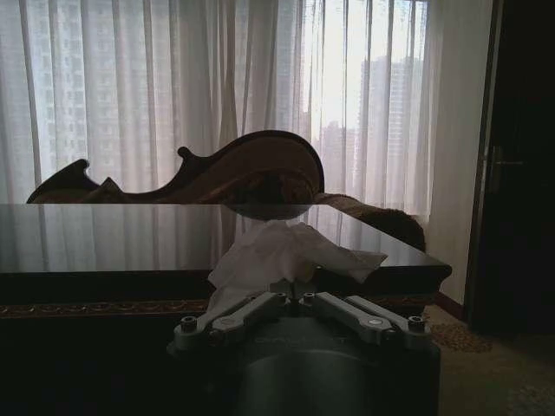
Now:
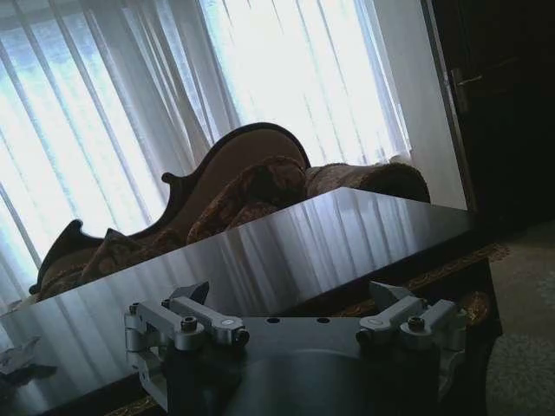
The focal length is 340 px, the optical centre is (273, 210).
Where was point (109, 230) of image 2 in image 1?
[108, 179]
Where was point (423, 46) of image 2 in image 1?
[474, 115]
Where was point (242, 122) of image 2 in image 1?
[275, 127]
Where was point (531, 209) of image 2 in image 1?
[529, 315]
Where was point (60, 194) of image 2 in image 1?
[82, 133]
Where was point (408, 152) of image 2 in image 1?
[428, 216]
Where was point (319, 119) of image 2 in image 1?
[351, 152]
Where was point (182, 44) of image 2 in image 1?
[248, 37]
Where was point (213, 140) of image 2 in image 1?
[242, 135]
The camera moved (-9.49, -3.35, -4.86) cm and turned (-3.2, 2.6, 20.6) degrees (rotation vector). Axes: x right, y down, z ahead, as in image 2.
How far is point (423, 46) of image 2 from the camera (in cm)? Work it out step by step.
In image 1: (474, 115)
Lens distortion: small
Corrected for the turn = (474, 115) rotated by (3.2, -2.6, -20.6) degrees = (409, 35)
Parallax in x = 409 − 423 = -14 px
Pixels from centre = 409 − 273 = 136 px
Depth = (focal length × move right − pixels from centre × move ahead) ÷ parallax = (340 × (-9.49) − 136 × (-4.86)) ÷ (-14) = (-3226.6 − (-660.96)) ÷ (-14) = -2565.64 ÷ (-14) = 183.3 cm
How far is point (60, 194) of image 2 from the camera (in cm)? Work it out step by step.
In image 1: (82, 133)
Lens distortion: small
Corrected for the turn = (82, 133) rotated by (3.2, -2.6, -20.6) degrees = (41, 189)
Parallax in x = 41 − 60 = -19 px
Pixels from centre = 41 − 273 = -232 px
Depth = (focal length × move right − pixels from centre × move ahead) ÷ parallax = (340 × (-9.49) − (-232) × (-4.86)) ÷ (-19) = (-3226.6 − 1127.52) ÷ (-19) = -4354.12 ÷ (-19) = 229.2 cm
